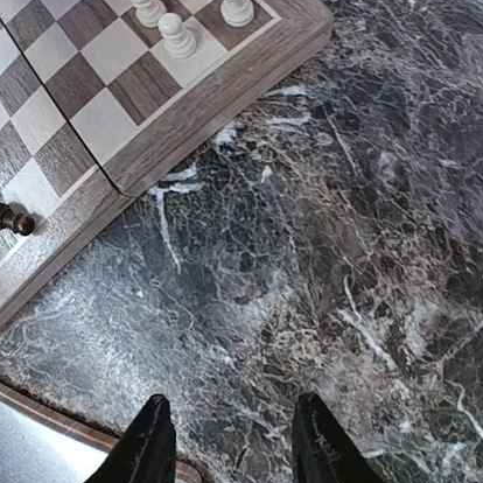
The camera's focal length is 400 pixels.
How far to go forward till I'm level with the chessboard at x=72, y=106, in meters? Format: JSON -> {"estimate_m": 0.142}
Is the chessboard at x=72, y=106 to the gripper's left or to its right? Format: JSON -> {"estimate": "left"}
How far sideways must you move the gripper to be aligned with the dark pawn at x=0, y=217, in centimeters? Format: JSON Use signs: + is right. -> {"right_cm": -12.8}
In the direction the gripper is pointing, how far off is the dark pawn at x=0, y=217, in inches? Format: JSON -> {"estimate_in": 4.4}
